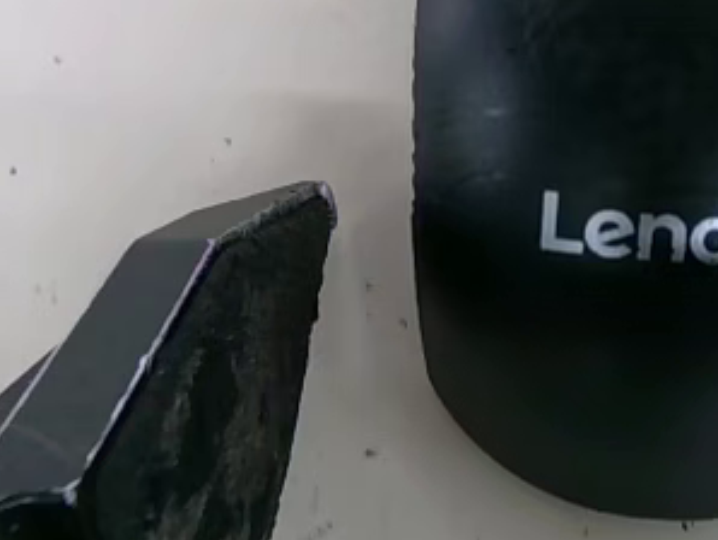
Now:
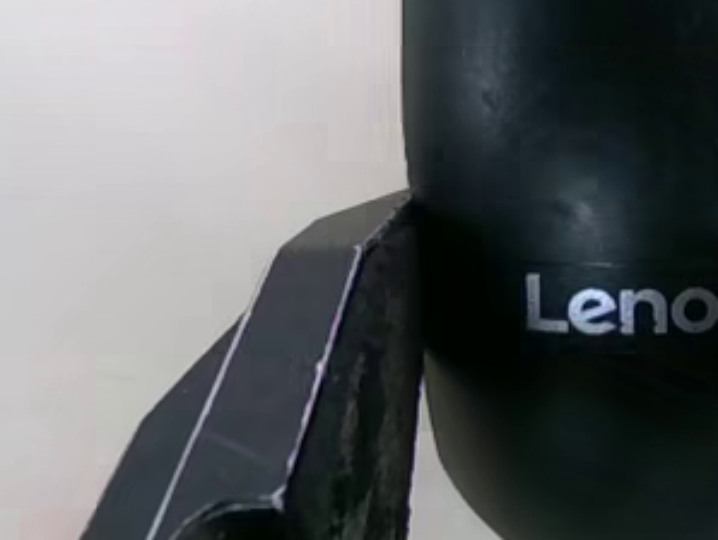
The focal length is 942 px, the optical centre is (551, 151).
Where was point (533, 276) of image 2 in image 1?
moved
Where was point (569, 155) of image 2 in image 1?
moved
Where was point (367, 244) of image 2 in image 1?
on the gripper
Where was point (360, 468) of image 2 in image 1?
on the gripper
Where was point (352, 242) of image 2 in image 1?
on the gripper
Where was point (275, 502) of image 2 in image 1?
on the gripper
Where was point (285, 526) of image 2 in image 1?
on the gripper
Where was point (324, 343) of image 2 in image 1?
on the gripper
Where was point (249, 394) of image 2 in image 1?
on the gripper
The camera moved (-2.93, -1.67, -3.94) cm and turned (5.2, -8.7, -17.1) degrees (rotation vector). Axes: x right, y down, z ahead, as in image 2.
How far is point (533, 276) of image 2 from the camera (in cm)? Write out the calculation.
Match in image 1: it moved, so can't triangulate
Estimated depth ~ 8.4 cm
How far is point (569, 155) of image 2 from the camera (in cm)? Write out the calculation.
Match in image 1: it moved, so can't triangulate
Estimated depth ~ 8.4 cm
